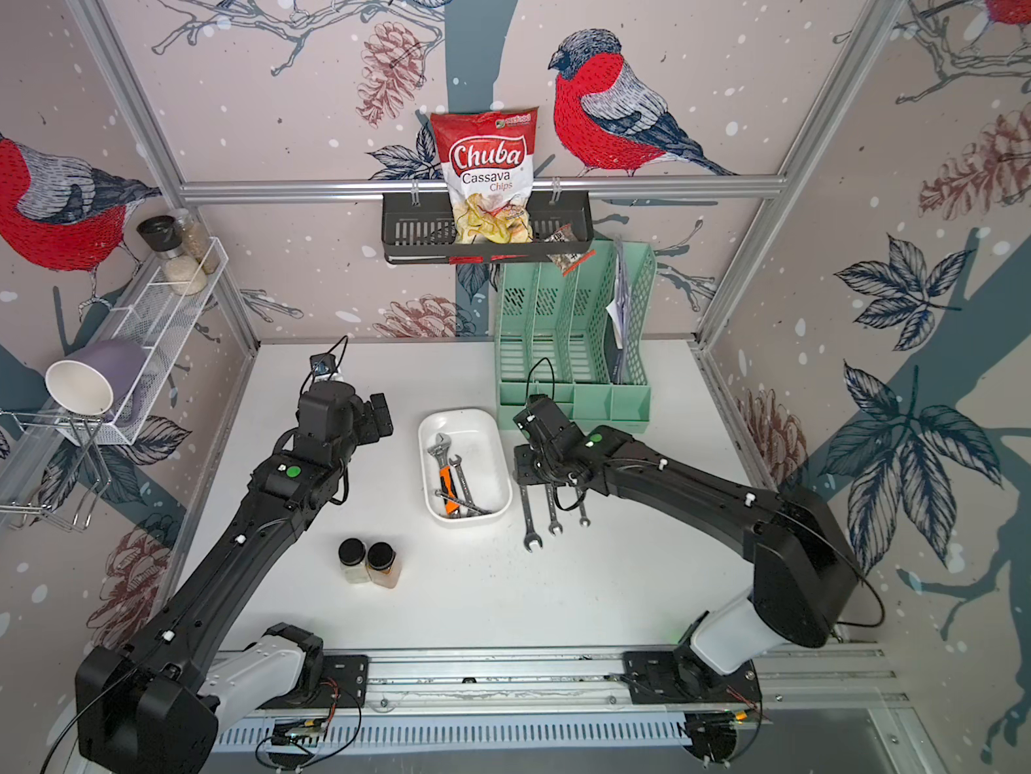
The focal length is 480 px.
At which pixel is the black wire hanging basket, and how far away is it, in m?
(417, 226), 0.965 m
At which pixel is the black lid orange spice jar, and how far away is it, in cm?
(383, 568), 77.4 cm
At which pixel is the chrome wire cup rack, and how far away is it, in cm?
(48, 471), 67.4 cm
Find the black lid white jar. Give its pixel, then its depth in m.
(163, 233), 0.792 m
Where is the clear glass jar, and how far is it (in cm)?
(195, 238), 86.4 cm
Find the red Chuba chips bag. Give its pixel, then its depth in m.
(486, 157), 0.819 m
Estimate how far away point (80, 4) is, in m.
0.708
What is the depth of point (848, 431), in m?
0.828
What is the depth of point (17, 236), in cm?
63.5
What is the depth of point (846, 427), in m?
0.832
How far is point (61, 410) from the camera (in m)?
0.641
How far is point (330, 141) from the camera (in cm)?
91.0
